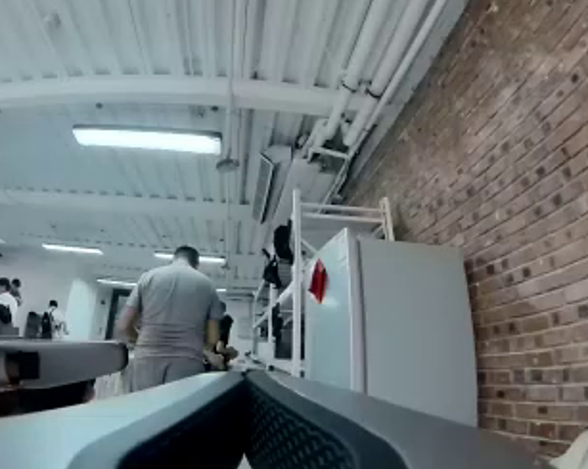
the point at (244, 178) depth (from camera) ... 3.16 metres
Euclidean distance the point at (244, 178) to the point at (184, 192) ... 0.84 metres
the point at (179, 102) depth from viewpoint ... 1.85 metres
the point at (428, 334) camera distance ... 0.99 metres
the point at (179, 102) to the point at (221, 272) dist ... 3.10 metres
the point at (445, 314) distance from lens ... 1.04 metres
